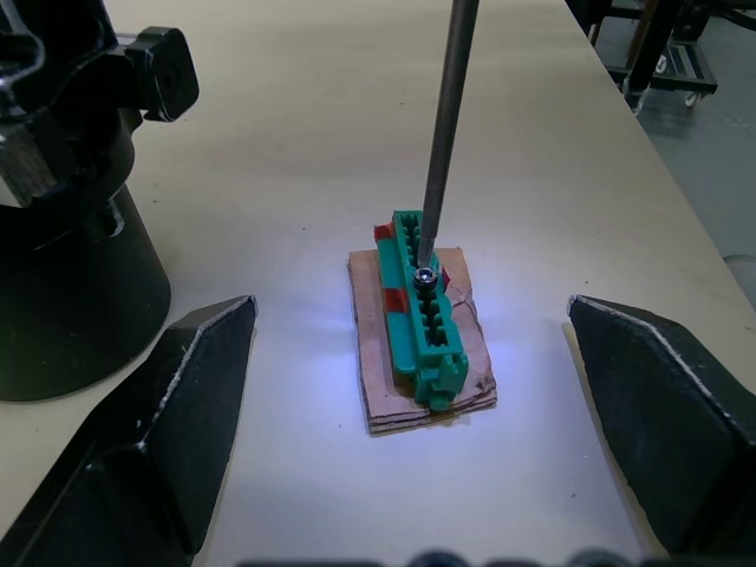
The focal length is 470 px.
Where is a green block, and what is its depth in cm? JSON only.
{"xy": [429, 354], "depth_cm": 8.6}
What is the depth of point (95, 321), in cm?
9.0
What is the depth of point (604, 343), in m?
0.087
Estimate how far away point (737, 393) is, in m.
0.061
